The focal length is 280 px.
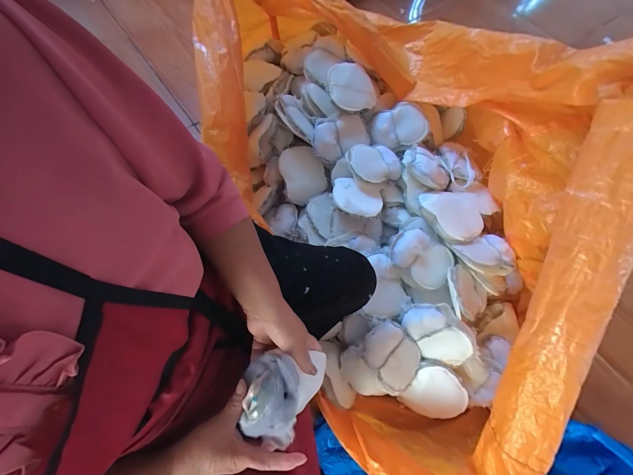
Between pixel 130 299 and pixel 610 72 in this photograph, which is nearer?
pixel 130 299

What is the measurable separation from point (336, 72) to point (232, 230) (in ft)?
2.121

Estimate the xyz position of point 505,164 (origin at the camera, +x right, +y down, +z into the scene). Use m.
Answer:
(0.444, -0.172, 0.665)

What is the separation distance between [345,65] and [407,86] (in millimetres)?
253

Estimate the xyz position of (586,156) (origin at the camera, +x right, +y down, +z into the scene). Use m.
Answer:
(0.414, -0.123, 0.434)

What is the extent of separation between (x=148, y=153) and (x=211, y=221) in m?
0.142

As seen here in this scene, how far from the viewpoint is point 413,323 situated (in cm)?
72.2

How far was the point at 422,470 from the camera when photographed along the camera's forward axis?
67.3 cm

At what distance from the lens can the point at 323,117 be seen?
857 mm

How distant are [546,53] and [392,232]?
53.2 centimetres

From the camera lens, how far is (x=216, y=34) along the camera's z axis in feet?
2.213

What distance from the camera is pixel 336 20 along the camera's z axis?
2.704ft

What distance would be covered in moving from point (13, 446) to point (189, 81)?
1266mm

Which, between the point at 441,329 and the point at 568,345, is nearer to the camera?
the point at 568,345

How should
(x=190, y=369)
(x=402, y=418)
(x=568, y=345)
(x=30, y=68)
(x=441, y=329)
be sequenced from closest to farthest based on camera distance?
(x=30, y=68) < (x=190, y=369) < (x=568, y=345) < (x=441, y=329) < (x=402, y=418)

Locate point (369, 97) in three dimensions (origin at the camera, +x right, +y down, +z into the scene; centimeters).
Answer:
(15.7, -41.7, 84.6)

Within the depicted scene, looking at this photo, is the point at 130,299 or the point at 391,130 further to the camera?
the point at 391,130

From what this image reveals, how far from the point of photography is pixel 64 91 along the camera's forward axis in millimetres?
179

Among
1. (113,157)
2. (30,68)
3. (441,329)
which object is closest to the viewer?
(30,68)

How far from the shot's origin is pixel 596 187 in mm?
428

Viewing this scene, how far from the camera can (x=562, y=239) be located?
1.490 feet

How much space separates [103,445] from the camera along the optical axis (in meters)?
0.225

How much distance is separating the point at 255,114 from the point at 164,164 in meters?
0.644
